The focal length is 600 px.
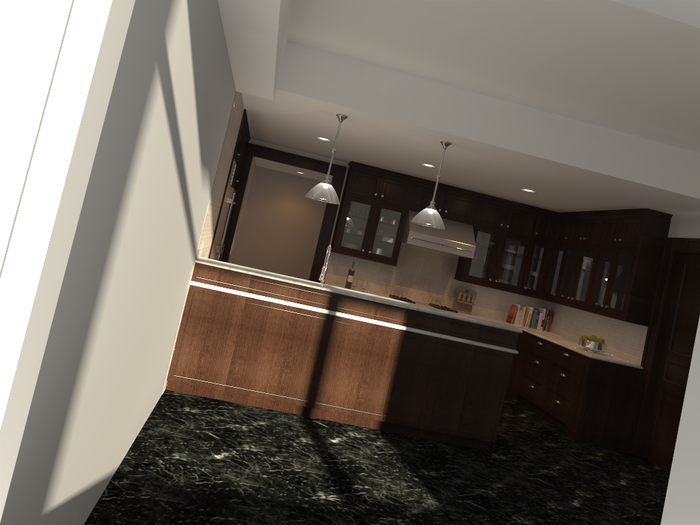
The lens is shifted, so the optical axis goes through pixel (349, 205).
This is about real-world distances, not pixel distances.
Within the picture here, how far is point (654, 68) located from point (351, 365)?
10.4ft

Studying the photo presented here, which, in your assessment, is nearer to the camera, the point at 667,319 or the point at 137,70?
the point at 137,70

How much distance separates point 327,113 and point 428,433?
9.66ft

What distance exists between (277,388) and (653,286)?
4262 millimetres

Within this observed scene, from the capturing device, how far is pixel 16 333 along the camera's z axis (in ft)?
3.54

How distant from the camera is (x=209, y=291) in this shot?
193 inches

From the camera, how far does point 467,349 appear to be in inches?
205

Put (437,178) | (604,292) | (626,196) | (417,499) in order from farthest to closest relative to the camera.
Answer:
1. (604,292)
2. (626,196)
3. (437,178)
4. (417,499)

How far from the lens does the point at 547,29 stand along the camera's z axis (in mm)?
3625

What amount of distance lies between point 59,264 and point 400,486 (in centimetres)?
342

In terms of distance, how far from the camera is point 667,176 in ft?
17.8

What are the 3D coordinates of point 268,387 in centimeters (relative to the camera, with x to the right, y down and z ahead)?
(-67, 149, 496)

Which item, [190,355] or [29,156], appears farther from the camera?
[190,355]

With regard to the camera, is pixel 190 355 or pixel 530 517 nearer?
pixel 530 517

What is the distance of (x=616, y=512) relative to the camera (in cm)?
444

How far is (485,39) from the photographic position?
13.1 ft

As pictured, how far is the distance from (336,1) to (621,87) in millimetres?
2104

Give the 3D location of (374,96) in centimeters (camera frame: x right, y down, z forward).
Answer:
(21, -91, 508)

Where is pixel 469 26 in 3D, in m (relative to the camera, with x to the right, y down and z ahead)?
(0.76, -1.14, 3.83)

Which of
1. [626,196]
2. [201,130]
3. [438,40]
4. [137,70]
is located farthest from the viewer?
[626,196]

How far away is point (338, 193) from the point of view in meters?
8.41

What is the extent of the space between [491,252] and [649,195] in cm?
281

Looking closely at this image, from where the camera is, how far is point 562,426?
6761mm
